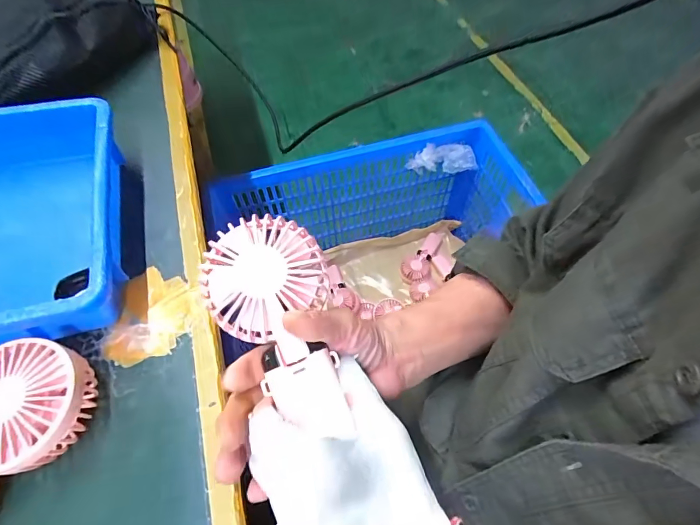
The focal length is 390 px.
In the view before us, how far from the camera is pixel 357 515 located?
206 millimetres

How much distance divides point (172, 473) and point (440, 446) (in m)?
0.215

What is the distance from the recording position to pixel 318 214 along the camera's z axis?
1026mm

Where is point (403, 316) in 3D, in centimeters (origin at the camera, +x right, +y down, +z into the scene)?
(4.4, 4.5, 32.7)

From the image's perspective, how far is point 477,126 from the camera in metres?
0.903

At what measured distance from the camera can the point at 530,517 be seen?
0.248m

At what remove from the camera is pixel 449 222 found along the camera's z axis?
3.887ft

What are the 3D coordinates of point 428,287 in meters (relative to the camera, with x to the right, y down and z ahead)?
(0.218, 0.069, 1.081)

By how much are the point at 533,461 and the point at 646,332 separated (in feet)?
0.339

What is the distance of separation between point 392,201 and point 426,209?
130 millimetres

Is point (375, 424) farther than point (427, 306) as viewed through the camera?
No

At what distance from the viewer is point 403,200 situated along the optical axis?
1.069m

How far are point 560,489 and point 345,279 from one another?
3.154ft

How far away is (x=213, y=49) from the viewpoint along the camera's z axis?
2.008 m

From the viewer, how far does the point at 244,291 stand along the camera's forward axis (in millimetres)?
249

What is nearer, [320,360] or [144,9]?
[320,360]

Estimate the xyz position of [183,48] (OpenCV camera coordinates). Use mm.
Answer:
(-777, -999, 1821)

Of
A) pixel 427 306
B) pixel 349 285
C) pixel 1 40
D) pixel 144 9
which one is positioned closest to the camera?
pixel 427 306

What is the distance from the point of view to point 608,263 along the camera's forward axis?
0.700ft

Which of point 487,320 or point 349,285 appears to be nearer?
point 487,320

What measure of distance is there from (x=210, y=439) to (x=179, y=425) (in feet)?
0.091

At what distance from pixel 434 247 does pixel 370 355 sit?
959 millimetres

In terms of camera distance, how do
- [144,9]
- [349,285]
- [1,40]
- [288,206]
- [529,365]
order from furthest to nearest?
[349,285], [288,206], [144,9], [1,40], [529,365]
